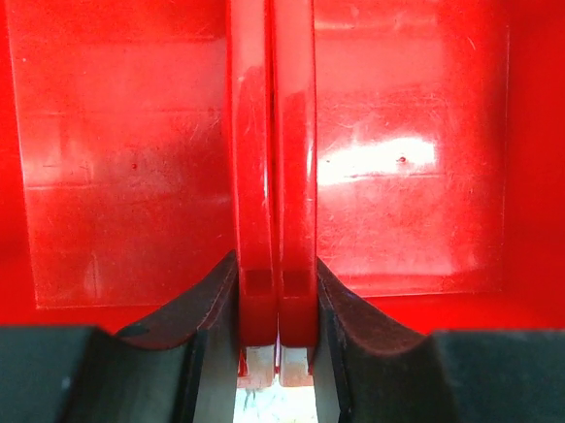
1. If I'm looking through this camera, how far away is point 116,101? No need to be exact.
17 centimeters
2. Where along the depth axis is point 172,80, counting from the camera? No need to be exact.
17 centimeters
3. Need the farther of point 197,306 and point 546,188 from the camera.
point 546,188
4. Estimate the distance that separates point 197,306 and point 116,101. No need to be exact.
12 centimeters
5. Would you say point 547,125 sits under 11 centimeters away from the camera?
no
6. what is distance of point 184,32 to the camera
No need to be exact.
17 centimeters
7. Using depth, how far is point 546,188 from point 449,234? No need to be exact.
4 centimeters
